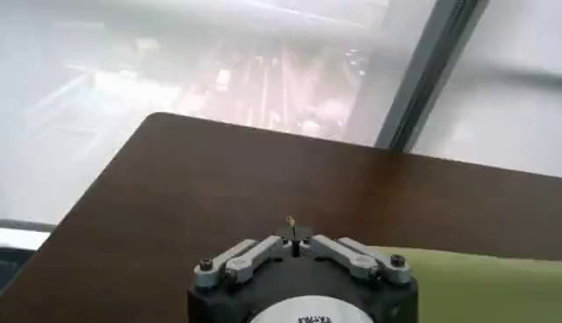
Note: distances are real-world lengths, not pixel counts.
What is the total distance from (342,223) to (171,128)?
320mm

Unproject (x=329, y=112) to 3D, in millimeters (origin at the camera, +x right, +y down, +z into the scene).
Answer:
(123, -120, 706)

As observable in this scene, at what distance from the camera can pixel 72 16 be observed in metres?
0.597

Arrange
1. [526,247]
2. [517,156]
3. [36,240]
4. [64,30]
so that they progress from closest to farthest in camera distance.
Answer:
[526,247] < [64,30] < [517,156] < [36,240]

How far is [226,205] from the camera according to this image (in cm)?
36.6

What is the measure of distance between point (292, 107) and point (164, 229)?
18.05 inches

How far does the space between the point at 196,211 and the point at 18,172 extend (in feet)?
2.676

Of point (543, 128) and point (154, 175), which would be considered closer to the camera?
point (154, 175)

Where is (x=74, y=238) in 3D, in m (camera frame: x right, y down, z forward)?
(-0.212, 0.079, 0.297)

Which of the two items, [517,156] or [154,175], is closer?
[154,175]

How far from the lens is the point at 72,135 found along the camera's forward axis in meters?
0.757

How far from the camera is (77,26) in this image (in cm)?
60.8

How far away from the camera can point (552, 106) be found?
676 millimetres

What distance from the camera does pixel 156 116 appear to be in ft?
1.692

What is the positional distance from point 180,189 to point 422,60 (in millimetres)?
577

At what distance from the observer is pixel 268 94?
2.242 ft

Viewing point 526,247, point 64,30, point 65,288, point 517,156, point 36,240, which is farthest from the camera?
point 36,240

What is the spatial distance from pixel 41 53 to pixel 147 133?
16.23 inches

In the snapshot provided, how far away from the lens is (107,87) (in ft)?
2.231

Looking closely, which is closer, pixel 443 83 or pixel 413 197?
pixel 413 197

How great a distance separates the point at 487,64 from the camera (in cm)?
63.3

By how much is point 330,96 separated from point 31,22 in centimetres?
66.1

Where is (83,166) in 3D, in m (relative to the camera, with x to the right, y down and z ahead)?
(-0.551, 0.012, 0.812)
